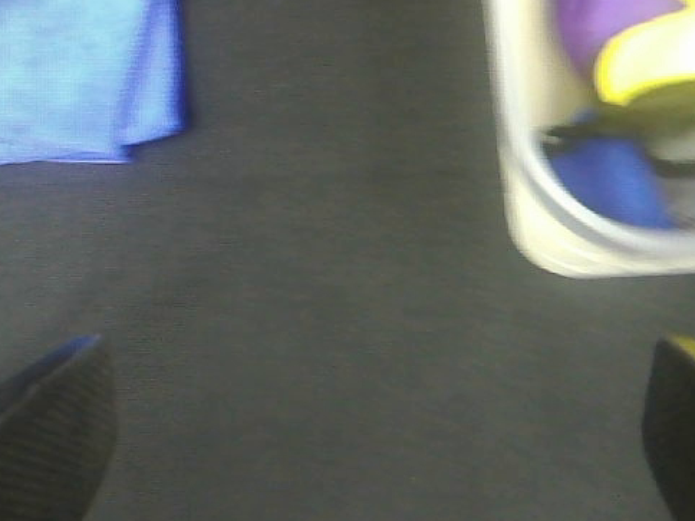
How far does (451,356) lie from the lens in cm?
42.8

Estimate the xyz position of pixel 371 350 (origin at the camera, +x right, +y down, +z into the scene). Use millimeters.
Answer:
(14, 54, 438)

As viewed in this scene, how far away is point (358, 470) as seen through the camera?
1.406ft

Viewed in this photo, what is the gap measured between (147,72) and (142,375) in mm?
197

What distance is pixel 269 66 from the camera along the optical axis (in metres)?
0.481

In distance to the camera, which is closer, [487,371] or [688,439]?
[688,439]

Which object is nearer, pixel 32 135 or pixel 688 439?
pixel 688 439

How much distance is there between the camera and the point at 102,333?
472 millimetres

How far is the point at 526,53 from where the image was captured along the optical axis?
0.450 m

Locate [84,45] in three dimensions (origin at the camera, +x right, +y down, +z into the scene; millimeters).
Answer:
(-179, -147, 490)

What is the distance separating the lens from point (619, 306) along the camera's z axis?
0.413 metres

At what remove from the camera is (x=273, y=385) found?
44.6 cm

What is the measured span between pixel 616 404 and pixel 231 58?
0.327 metres

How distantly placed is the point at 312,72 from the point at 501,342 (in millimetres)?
214

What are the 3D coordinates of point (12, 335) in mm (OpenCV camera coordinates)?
(-215, 47, 483)

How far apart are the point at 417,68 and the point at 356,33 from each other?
4.9cm

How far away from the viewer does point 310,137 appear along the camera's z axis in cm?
46.7

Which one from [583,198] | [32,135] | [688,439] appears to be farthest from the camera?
[32,135]

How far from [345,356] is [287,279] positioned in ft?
0.198

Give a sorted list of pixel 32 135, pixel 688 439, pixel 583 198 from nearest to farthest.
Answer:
1. pixel 688 439
2. pixel 583 198
3. pixel 32 135

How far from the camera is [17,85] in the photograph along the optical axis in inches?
19.58

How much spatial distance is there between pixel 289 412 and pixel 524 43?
27.4cm
